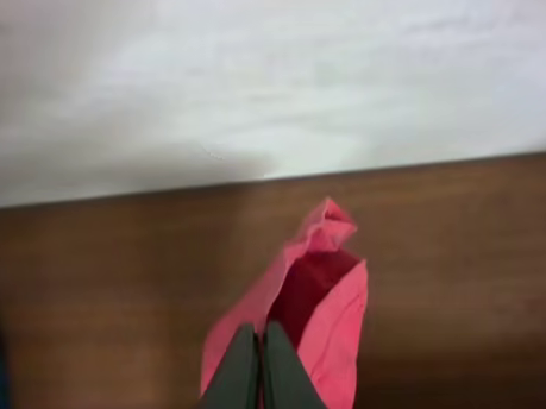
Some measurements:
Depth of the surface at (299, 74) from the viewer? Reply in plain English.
Estimated at 0.186 m.
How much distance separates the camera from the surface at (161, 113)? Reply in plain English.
Approximately 0.206 m.
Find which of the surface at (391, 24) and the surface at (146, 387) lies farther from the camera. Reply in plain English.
That's the surface at (146, 387).
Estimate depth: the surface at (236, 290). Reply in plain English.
Approximately 0.280 m.
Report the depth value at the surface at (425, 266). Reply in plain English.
About 0.279 m.
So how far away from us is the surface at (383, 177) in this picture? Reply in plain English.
The depth is 0.302 m.
